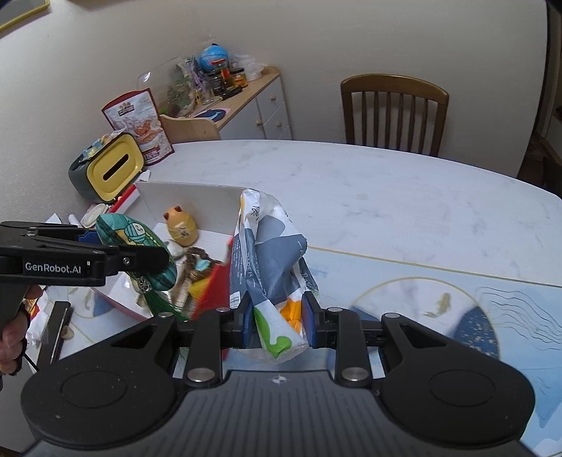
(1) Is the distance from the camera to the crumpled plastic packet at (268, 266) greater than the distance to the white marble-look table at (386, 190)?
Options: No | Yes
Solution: No
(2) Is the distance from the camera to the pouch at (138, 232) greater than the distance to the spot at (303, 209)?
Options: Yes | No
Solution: No
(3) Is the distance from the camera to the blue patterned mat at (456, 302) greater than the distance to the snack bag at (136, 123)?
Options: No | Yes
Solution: No
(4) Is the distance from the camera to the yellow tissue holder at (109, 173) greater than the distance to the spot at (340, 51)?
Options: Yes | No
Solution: No
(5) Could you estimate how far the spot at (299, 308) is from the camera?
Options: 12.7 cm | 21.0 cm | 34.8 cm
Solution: 12.7 cm
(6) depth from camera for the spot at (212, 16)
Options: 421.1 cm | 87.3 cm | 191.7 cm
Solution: 87.3 cm
